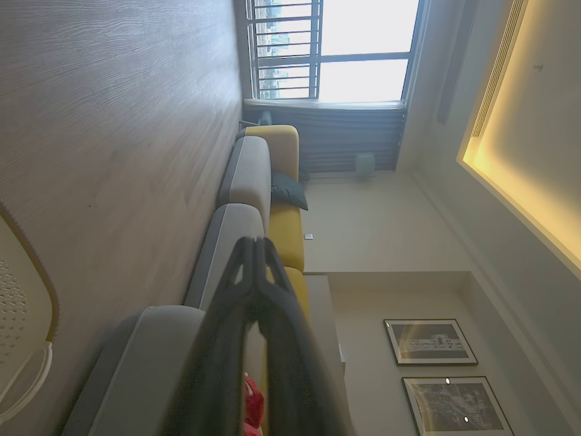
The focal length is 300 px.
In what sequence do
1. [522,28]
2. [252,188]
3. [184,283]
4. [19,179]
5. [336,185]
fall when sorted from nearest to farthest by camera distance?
[19,179]
[184,283]
[252,188]
[522,28]
[336,185]

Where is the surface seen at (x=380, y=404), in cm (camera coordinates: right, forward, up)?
(66.5, 229.5, -139.2)

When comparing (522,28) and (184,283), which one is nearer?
(184,283)

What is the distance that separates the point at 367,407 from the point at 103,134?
8.071 ft

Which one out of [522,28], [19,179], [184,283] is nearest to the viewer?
[19,179]

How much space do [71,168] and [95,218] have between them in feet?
0.500

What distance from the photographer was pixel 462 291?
3.098 meters

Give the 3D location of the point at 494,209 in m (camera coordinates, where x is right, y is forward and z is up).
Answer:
(2.029, 3.117, 0.089)

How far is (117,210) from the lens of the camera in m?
0.858

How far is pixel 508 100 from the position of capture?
124.62 inches

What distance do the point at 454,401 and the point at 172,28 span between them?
10.111ft

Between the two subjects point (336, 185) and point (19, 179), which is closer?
point (19, 179)

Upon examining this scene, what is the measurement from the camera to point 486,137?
11.461ft

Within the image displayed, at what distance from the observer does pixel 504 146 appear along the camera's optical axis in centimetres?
323.4

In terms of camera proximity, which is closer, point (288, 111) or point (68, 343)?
point (68, 343)

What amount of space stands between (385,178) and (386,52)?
1675 mm

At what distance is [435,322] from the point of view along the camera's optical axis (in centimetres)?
289.1

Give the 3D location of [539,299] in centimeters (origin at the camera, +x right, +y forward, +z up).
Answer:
(205.7, 260.1, -67.5)

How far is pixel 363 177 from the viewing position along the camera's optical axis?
4327 millimetres

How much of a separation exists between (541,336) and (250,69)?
391.5 cm

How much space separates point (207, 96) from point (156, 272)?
1.344m

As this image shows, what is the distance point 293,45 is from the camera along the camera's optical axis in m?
3.695

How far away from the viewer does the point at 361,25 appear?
3.721 meters
